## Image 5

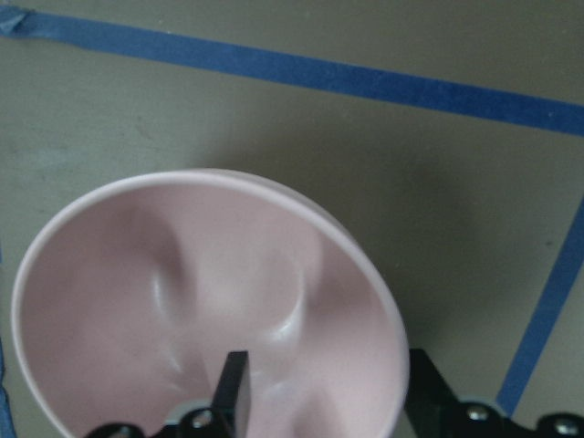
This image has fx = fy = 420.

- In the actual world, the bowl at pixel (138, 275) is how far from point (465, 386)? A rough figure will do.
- 0.15 m
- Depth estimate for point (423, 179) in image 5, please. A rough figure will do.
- 0.16 m
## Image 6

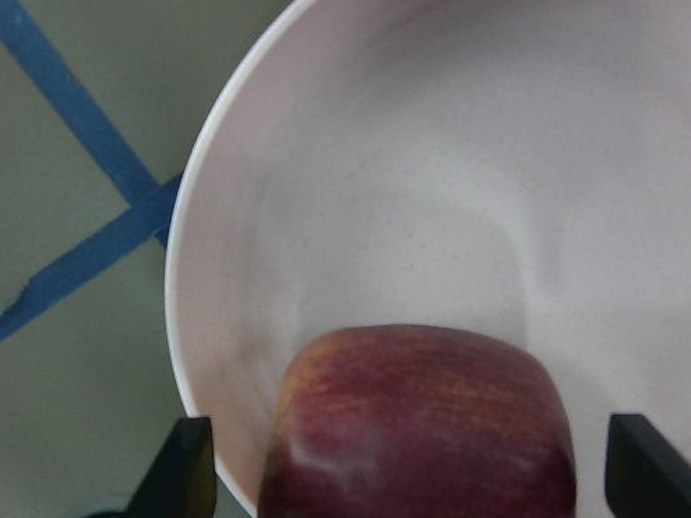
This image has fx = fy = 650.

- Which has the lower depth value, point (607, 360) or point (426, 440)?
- point (426, 440)
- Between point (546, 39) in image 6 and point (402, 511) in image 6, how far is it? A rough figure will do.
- 0.12 m
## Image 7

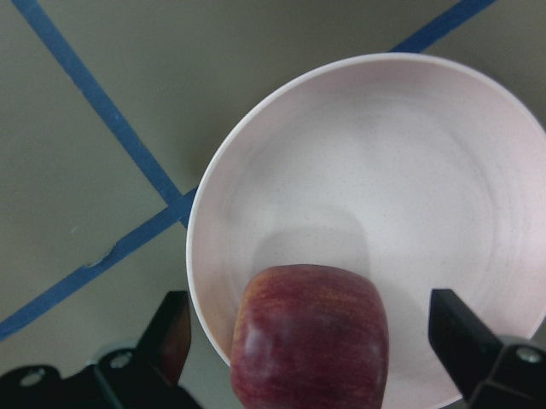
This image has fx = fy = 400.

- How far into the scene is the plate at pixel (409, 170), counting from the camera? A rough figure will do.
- 0.21 m
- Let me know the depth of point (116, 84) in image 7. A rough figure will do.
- 0.20 m
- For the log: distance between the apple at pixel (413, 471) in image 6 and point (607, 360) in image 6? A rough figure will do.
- 0.10 m
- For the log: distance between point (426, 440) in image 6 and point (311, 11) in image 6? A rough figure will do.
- 0.09 m
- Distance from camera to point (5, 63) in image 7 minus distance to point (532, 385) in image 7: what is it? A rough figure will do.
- 0.11 m
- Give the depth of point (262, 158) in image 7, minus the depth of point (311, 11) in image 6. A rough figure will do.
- 0.06 m
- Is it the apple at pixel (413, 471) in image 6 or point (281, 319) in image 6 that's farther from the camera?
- point (281, 319) in image 6
